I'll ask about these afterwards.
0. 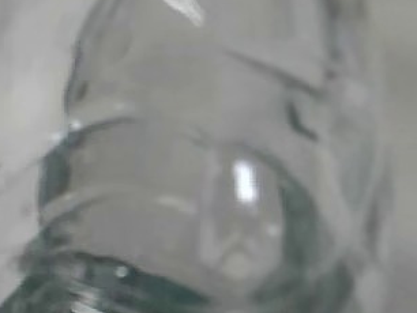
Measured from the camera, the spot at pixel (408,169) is 24 cm away.
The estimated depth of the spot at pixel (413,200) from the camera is 24 cm.
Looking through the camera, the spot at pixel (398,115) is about 24 cm away.
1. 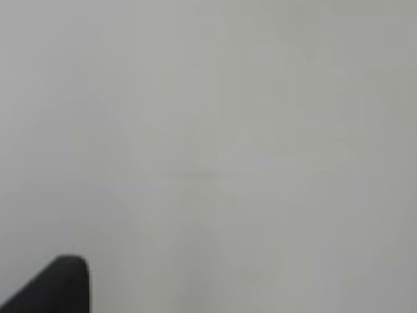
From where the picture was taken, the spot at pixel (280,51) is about 47 cm away.
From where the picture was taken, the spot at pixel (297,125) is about 43 cm away.
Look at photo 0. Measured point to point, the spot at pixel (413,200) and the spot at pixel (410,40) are 5 cm apart.
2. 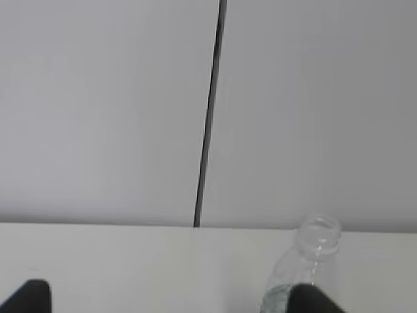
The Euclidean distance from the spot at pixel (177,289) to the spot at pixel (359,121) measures 31 cm.
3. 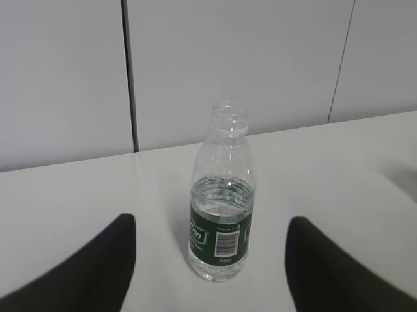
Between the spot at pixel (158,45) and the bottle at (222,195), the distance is 29 cm.
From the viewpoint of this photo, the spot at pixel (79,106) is 47 cm away.
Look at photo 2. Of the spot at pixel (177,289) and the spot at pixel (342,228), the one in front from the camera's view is the spot at pixel (177,289).
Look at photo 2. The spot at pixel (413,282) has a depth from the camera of 61 cm.
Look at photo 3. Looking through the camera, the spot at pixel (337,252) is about 9 cm away.
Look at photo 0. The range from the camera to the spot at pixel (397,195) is 24 cm.
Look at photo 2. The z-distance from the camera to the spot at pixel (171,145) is 62 cm.
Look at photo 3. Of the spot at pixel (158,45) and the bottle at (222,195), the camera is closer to the bottle at (222,195).
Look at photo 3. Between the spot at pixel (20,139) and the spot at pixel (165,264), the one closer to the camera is the spot at pixel (165,264).
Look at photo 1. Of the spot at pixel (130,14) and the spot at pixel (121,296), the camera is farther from the spot at pixel (130,14).
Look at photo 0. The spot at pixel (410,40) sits 24 cm from the camera.
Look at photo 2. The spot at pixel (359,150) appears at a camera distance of 67 cm.
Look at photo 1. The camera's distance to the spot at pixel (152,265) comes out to 37 cm.
